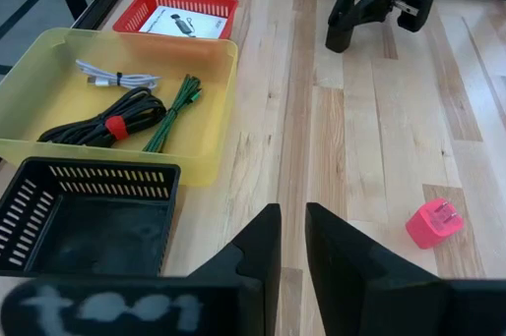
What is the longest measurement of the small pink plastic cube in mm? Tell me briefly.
It measures roughly 49 millimetres.
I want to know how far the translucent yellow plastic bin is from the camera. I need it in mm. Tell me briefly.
401 millimetres or so.
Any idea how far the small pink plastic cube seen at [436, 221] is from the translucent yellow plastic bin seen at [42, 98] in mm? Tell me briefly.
~476 millimetres
